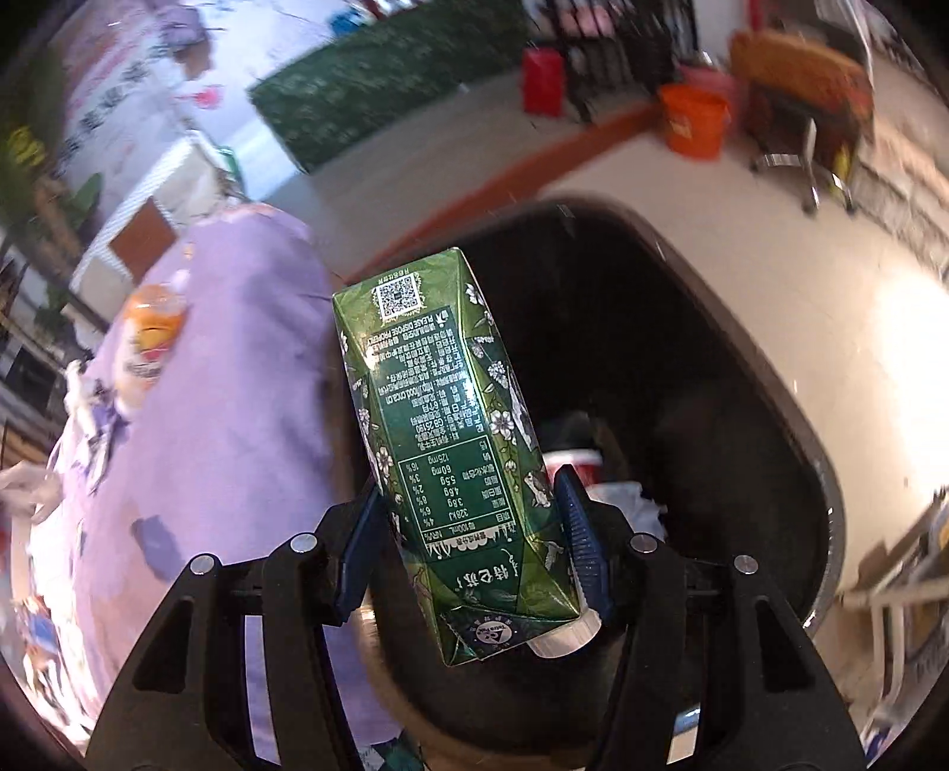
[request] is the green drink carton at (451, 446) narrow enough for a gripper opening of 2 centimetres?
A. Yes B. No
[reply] B
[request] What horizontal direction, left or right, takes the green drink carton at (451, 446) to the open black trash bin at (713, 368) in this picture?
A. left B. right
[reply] B
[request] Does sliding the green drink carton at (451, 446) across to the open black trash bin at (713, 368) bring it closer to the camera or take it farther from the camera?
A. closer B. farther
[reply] B
